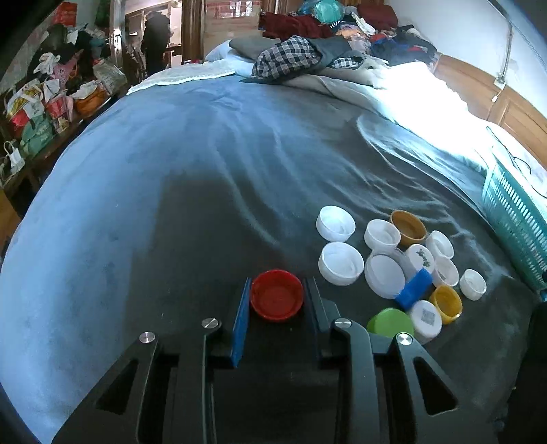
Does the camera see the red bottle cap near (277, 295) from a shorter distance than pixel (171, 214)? yep
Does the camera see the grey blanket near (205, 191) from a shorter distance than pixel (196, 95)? yep
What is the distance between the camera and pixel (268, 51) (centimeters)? Pixel (268, 51) sits about 51.2 cm away.
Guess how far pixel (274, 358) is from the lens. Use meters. It's 0.095 m away.
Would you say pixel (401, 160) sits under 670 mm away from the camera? yep
